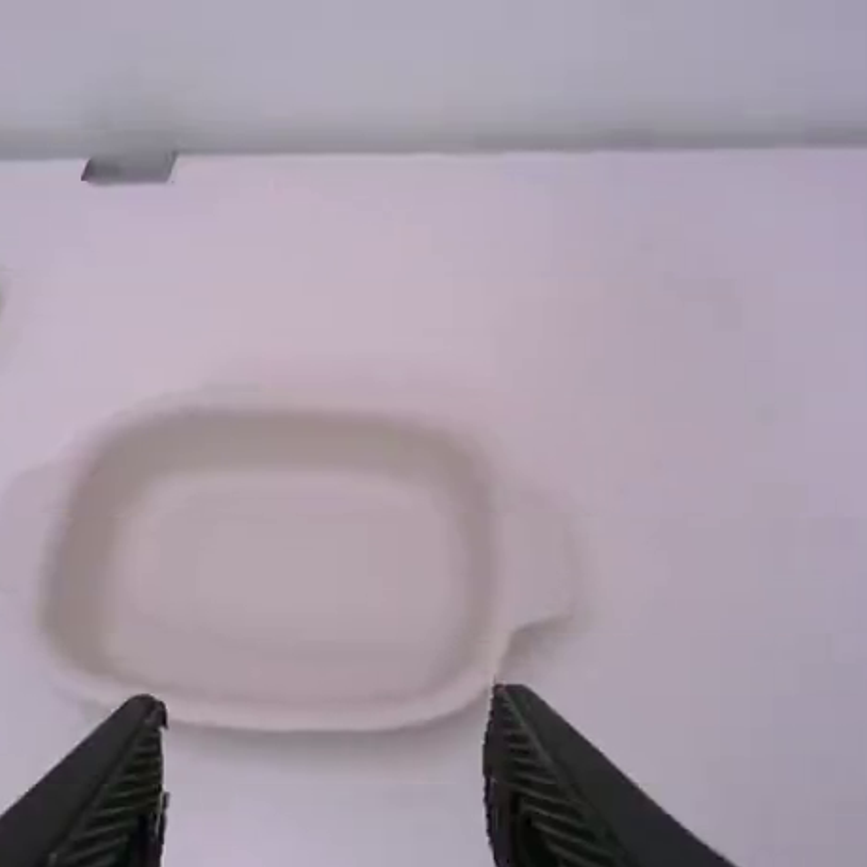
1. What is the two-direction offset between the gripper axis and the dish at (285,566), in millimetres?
Left: 19 millimetres; down: 114 millimetres.
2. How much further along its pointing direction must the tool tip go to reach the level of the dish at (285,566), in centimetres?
Approx. 20.7 centimetres.
